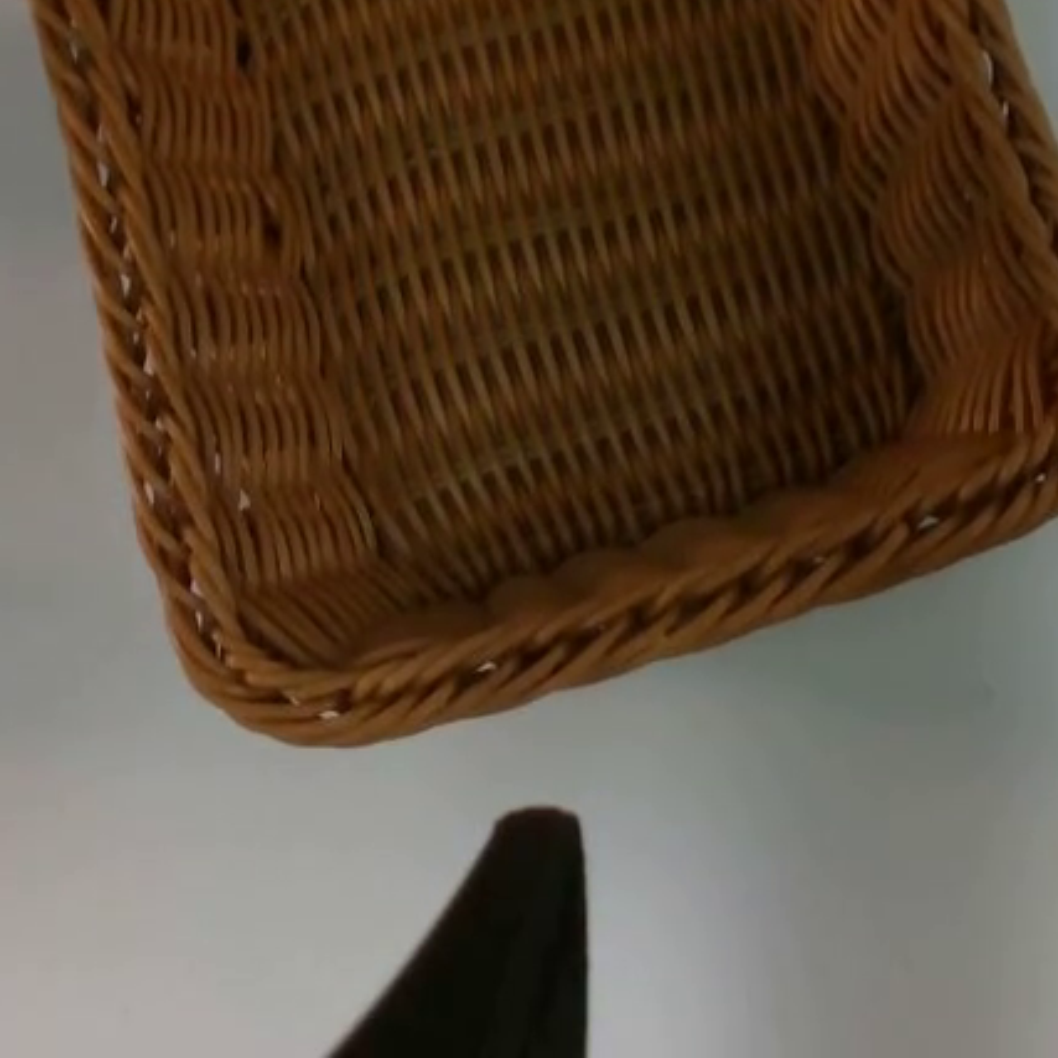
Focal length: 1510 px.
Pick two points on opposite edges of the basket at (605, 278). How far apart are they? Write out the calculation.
True span ≈ 19.2 cm
Opposite edges: (102, 323), (1044, 120)
Apparent span = √((1044 − 102)² + (323 − 120)²) = 964 px
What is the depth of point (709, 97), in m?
0.358
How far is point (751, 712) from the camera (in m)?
0.347
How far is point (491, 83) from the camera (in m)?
0.359
